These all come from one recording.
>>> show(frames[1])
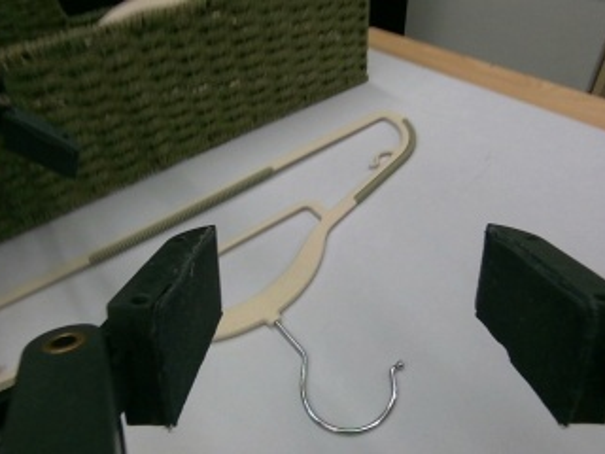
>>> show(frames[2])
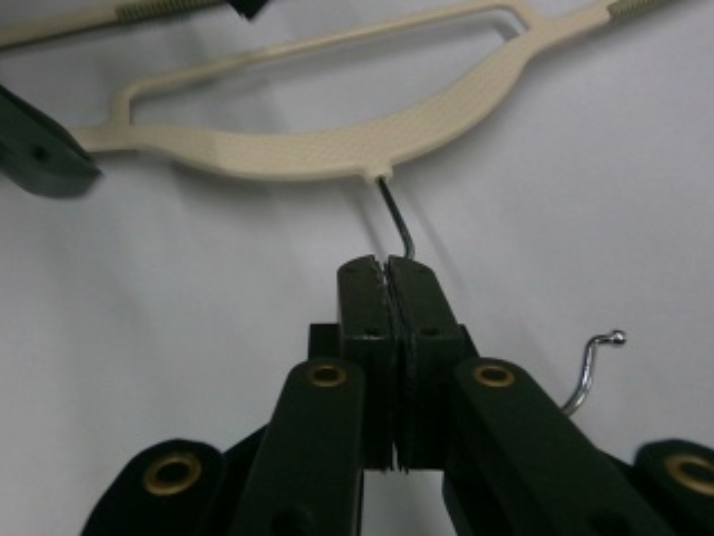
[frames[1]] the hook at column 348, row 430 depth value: 0.186 meters
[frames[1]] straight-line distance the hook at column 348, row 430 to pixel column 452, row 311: 0.087 meters
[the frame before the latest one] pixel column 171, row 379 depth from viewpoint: 0.074 meters
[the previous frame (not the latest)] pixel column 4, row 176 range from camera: 0.291 meters
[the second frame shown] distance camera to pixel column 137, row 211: 0.157 meters
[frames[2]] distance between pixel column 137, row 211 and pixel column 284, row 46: 0.086 meters
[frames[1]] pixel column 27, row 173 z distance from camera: 0.297 meters
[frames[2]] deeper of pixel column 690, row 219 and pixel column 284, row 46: Pixel column 284, row 46
